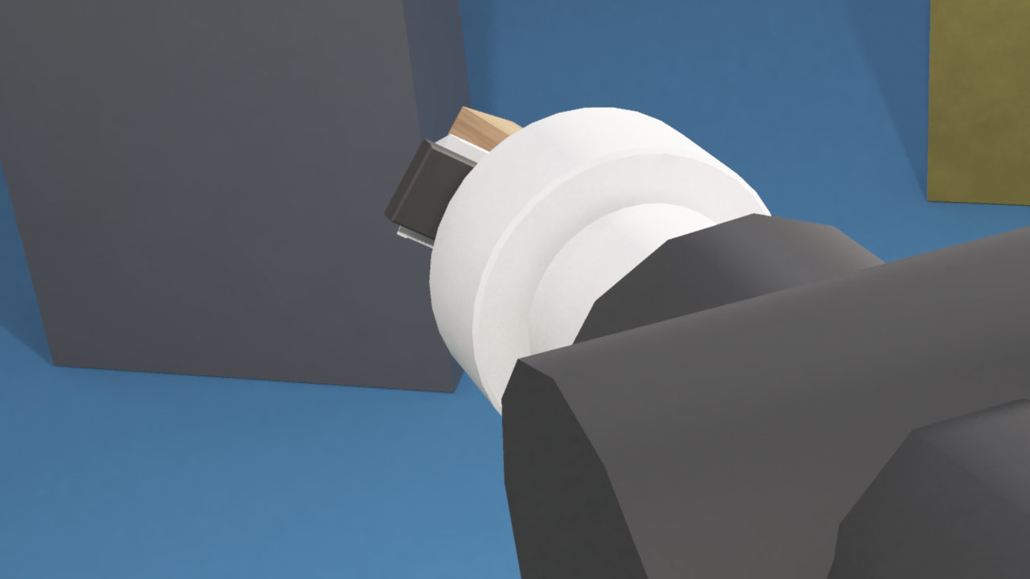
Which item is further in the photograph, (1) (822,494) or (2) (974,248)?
(2) (974,248)

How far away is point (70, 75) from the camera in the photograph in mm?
2070

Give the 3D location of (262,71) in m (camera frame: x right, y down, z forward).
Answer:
(-0.238, -0.206, 2.015)

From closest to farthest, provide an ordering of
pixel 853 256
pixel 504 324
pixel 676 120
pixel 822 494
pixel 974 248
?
pixel 822 494, pixel 974 248, pixel 853 256, pixel 504 324, pixel 676 120

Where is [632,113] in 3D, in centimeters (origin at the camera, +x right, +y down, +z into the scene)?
(2.6, -3.9, 47.2)

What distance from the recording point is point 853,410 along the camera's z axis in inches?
12.22

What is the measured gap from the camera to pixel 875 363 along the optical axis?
1.044ft

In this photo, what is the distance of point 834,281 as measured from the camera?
352 mm

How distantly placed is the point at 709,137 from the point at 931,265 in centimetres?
224.3

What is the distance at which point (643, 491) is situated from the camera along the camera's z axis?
302mm

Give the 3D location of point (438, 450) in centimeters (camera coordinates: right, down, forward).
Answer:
(-7.5, 15.9, 210.6)

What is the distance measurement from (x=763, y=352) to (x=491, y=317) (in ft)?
0.43

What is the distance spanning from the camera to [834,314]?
33.0 cm

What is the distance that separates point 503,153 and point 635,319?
9.0cm

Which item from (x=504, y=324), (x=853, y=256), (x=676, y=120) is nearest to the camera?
(x=853, y=256)

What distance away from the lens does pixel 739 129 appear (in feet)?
8.48

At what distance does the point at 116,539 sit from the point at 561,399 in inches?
69.80

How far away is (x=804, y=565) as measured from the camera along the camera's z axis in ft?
0.97

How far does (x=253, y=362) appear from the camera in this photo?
221.9 centimetres

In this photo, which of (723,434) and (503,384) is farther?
(503,384)

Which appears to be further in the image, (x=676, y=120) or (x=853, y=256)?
(x=676, y=120)

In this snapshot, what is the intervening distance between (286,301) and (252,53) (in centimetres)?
28.2

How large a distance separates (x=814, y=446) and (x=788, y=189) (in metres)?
2.17
